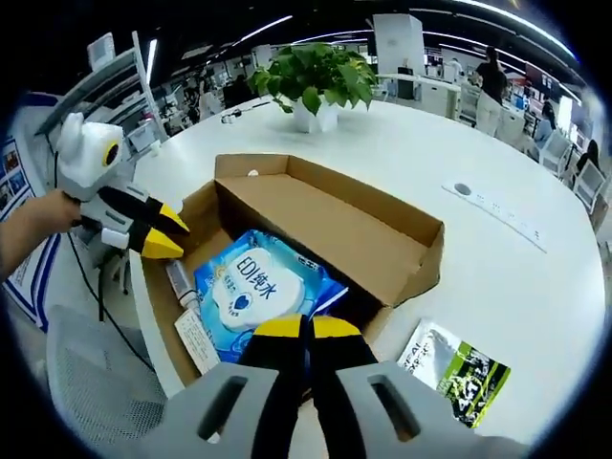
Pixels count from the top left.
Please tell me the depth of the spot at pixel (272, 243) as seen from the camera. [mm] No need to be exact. 190 millimetres
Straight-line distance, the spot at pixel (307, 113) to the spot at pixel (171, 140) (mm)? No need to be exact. 1126 millimetres
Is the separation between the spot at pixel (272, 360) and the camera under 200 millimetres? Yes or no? yes
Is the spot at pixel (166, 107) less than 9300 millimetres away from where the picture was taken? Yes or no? yes
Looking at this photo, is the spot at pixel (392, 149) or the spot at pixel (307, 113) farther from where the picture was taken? the spot at pixel (307, 113)
